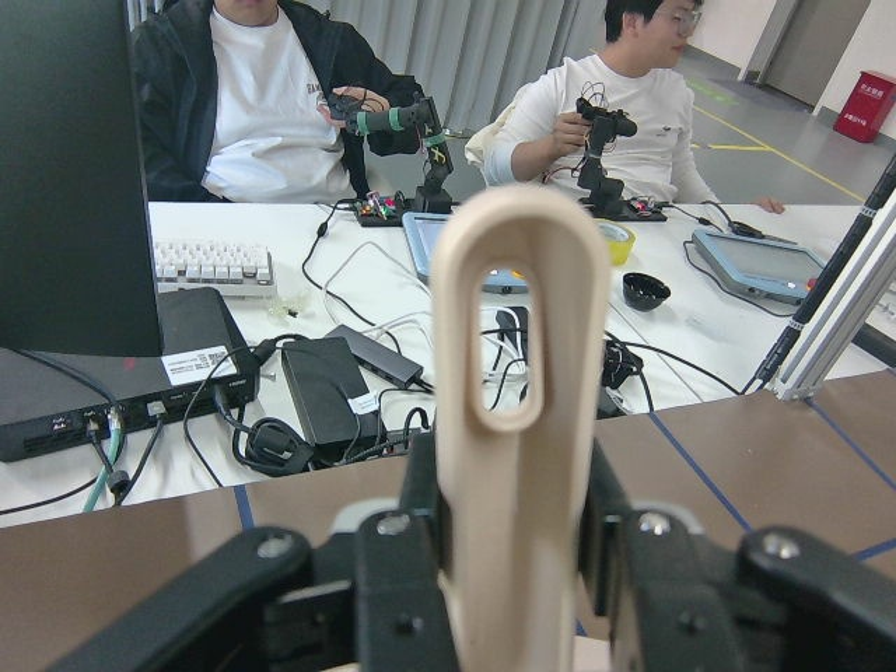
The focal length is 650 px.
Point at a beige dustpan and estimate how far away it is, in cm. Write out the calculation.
Pixel: (511, 465)
Edge pixels: (437, 429), (591, 429)
Apparent size = 591 − 437 = 154 px
Actual size ≈ 3.1 cm
Distance = focal length × actual size ÷ apparent size = 650 × 3.1 ÷ 154 = 13.1 cm
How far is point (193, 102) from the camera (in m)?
1.289
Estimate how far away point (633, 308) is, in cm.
117.4
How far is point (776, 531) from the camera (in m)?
0.107
